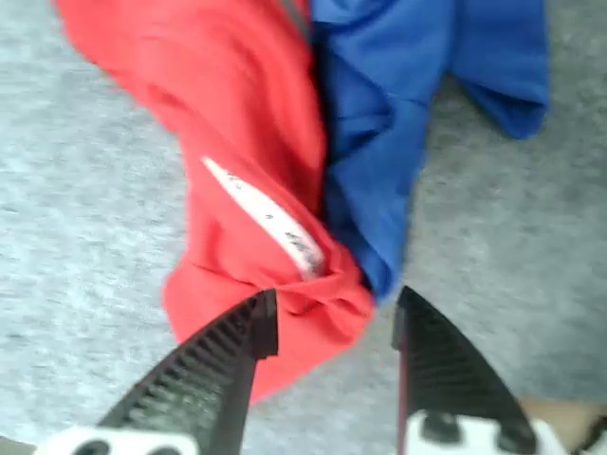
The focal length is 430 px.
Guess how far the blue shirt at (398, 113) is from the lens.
161 millimetres.
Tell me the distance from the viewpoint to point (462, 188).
204 millimetres.
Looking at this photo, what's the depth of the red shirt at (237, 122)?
138 millimetres.
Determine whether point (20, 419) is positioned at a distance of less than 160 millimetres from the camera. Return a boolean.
False
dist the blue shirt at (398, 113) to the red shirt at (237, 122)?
62 millimetres.
